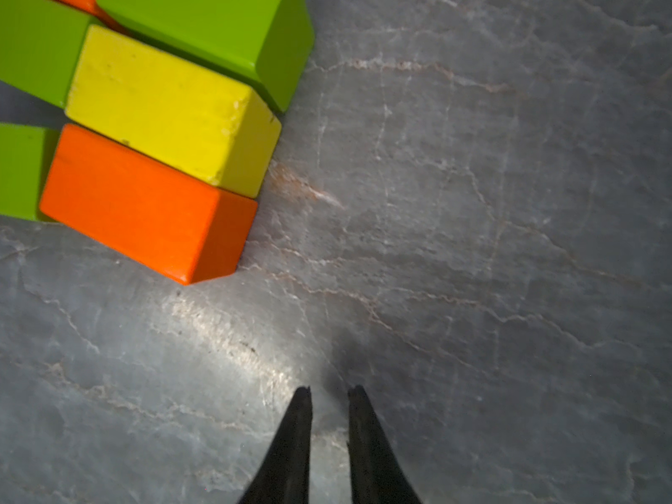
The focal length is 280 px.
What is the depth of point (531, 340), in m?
0.099
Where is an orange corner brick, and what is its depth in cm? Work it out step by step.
Position in the image: (171, 221)
Edge pixels: (125, 255), (164, 164)
Apparent span = sqrt((164 - 125)^2 + (255 - 164)^2) = 99 px
Real span ≈ 2.9 cm
Depth = focal length * real span / apparent span = 280 * 2.9 / 99 = 8.2 cm
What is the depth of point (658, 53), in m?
0.094
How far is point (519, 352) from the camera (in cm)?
10.0
